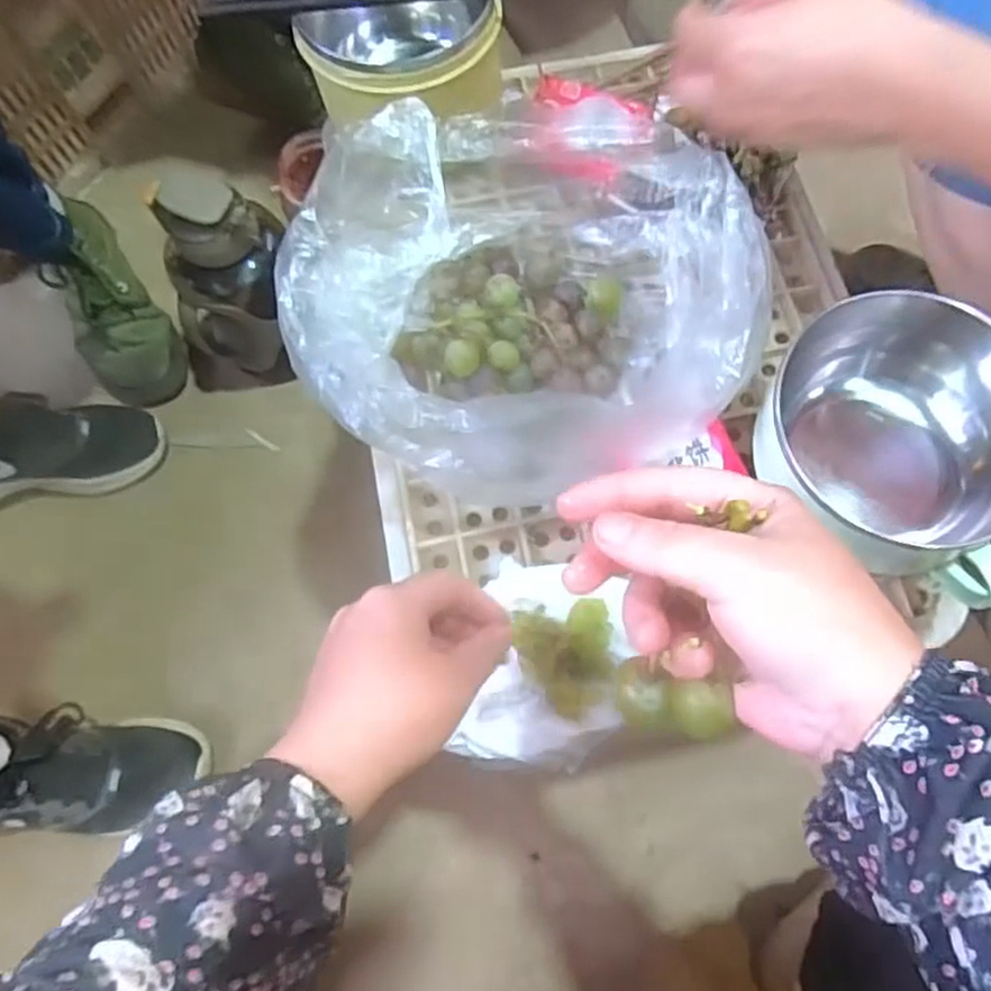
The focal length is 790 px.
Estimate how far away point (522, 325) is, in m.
0.453
